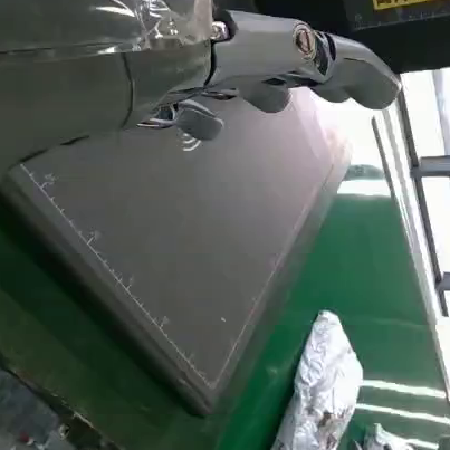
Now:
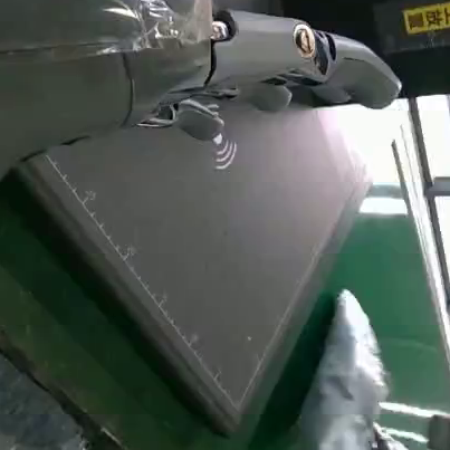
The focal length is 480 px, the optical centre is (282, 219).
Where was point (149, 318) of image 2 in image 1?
[116, 303]
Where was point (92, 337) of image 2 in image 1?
[60, 323]
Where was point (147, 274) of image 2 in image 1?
[113, 258]
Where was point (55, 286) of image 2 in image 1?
[18, 273]
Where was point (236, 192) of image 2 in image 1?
[205, 175]
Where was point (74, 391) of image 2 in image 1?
[43, 377]
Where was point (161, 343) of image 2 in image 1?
[130, 327]
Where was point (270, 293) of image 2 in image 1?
[245, 275]
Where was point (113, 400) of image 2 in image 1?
[85, 384]
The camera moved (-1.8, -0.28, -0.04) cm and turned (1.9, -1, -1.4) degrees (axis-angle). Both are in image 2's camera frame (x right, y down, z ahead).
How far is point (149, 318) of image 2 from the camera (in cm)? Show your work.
Same point in image 1: (116, 303)
Lens distortion: small
Without the rotation = (116, 303) rotated by (-1.9, 1, 1.4) degrees = (122, 315)
Parallax in x = 122 - 149 = -27 px
Pixels from centre = 122 - 282 = -160 px
Depth = (focal length · move right - pixels from centre · move ahead) / parallax = (480 · (-1.8) - (-160) · (-0.04)) / (-27) = (-864 - 6.4) / (-27) = -870.4 / (-27) = 32.2 cm
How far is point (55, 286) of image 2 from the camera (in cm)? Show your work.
Same point in image 1: (18, 273)
Lens distortion: small
Without the rotation = (18, 273) rotated by (-1.9, 1, 1.4) degrees = (26, 282)
Parallax in x = 26 - 55 = -29 px
Pixels from centre = 26 - 282 = -256 px
Depth = (focal length · move right - pixels from centre · move ahead) / parallax = (480 · (-1.8) - (-256) · (-0.04)) / (-29) = (-864 - 10.24) / (-29) = -874.24 / (-29) = 30.1 cm
